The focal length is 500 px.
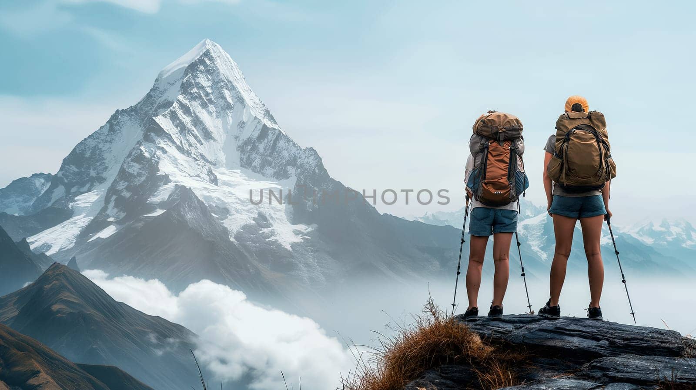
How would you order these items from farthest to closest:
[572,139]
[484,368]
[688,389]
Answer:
[572,139] > [484,368] > [688,389]

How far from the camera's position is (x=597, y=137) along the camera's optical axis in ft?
25.0

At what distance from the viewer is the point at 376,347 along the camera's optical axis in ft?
23.6

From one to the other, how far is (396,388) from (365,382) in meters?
0.52

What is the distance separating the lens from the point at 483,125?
25.5ft

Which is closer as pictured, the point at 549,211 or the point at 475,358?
the point at 475,358

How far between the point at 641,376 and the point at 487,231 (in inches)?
110

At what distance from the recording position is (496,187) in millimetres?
7582

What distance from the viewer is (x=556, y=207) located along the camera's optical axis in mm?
7930

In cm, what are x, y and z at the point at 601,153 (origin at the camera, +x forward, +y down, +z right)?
(753, -62, 379)

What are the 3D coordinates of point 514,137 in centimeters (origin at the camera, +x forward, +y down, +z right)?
(771, -88, 255)

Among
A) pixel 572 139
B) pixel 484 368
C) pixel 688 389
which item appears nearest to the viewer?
pixel 688 389

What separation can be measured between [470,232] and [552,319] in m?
1.84

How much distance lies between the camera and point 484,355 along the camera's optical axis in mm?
6496

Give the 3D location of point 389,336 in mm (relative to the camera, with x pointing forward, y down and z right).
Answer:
(7371, 2068, 608)

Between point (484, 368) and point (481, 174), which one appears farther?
point (481, 174)

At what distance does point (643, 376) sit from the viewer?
5.50 meters

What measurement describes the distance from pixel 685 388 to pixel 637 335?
5.50ft

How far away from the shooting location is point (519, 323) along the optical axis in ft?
24.3

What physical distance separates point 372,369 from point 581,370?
266 centimetres

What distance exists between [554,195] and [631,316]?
2517 millimetres

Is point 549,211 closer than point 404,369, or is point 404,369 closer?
point 404,369

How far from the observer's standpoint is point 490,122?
25.5ft
